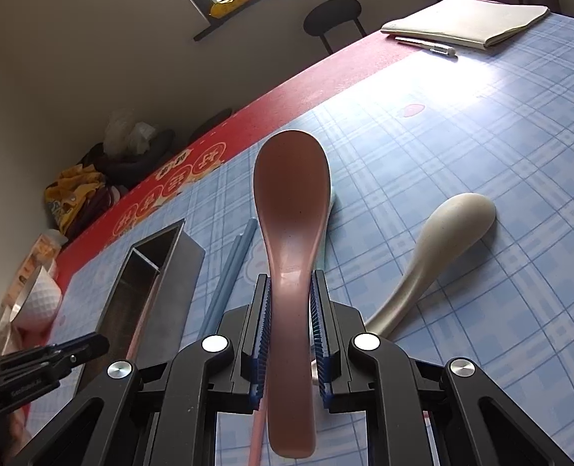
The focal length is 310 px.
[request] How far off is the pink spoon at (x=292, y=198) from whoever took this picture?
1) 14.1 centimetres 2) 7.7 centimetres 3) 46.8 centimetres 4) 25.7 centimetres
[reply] 1)
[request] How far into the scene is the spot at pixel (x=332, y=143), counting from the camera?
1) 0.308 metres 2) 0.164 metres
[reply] 1)
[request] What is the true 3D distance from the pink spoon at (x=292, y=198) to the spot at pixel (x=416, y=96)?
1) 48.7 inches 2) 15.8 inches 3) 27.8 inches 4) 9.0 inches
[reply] 4)
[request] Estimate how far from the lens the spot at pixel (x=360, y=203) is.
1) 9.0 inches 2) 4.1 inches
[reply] 1)
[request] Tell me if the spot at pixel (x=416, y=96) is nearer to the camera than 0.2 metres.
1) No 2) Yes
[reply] 1)
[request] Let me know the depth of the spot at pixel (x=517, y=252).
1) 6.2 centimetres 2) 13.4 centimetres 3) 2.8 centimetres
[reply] 2)
